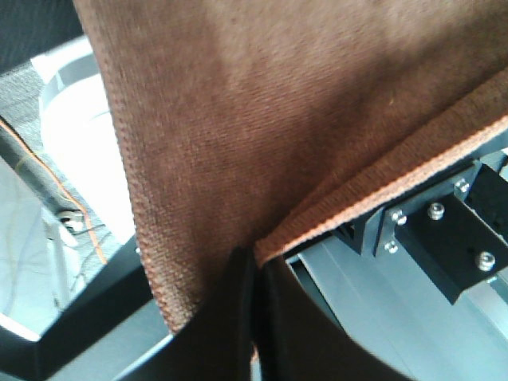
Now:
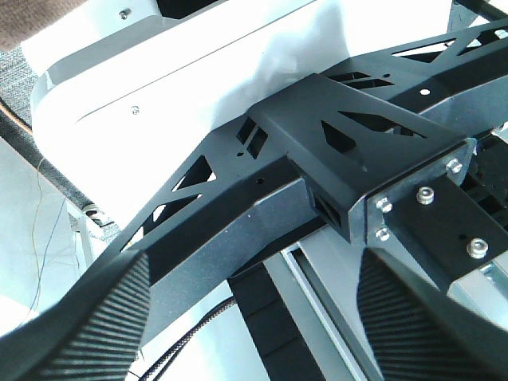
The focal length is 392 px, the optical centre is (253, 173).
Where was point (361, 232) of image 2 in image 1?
[372, 244]
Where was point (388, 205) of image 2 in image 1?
[403, 217]
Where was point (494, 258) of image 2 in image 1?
[499, 271]
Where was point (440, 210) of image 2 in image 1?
[449, 225]
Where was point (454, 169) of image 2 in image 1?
[462, 188]
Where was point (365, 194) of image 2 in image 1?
[384, 206]
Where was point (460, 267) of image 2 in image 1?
[468, 278]
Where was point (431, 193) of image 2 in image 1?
[441, 209]
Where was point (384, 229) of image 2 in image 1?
[393, 242]
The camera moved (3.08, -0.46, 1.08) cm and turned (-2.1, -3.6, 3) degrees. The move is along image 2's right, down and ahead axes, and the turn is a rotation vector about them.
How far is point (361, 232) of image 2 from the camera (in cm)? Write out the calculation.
Same point in image 1: (372, 244)
Lens distortion: small
Corrected for the turn = (372, 244) rotated by (2.1, 3.6, -3) degrees = (402, 224)
Disparity in x = 402 - 361 = 41 px
Pixels from centre = 402 - 253 = 149 px
Depth = (focal length * move right - pixels from centre * move ahead) / disparity = (392 * 3.08 - 149 * 1.08) / 41 = (1207.36 - 160.92) / 41 = 1046.44 / 41 = 25.5 cm
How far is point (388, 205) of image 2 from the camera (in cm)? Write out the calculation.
Same point in image 1: (403, 217)
Lens distortion: small
Corrected for the turn = (403, 217) rotated by (2.1, 3.6, -3) degrees = (433, 195)
Disparity in x = 433 - 388 = 45 px
Pixels from centre = 433 - 253 = 180 px
Depth = (focal length * move right - pixels from centre * move ahead) / disparity = (392 * 3.08 - 180 * 1.08) / 45 = (1207.36 - 194.4) / 45 = 1012.96 / 45 = 22.5 cm
